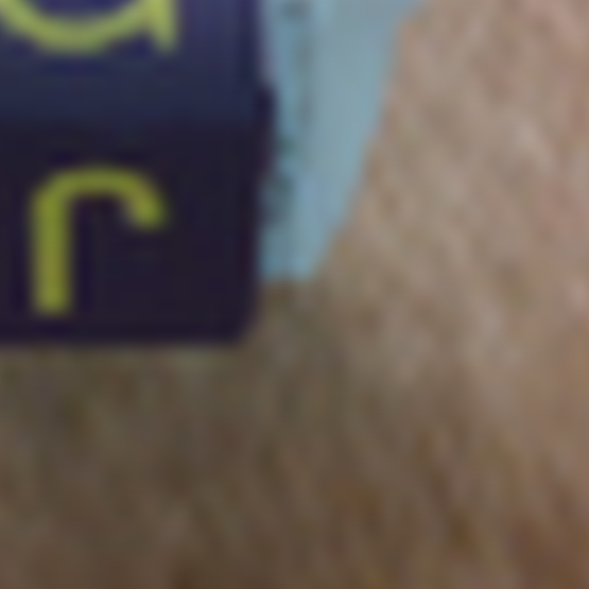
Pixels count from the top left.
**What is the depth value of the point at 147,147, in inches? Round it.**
6 in

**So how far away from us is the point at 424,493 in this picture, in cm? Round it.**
20 cm

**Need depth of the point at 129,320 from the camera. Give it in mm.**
188 mm

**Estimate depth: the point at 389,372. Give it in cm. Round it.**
21 cm

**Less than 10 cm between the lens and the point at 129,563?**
no

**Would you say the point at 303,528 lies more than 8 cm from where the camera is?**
yes

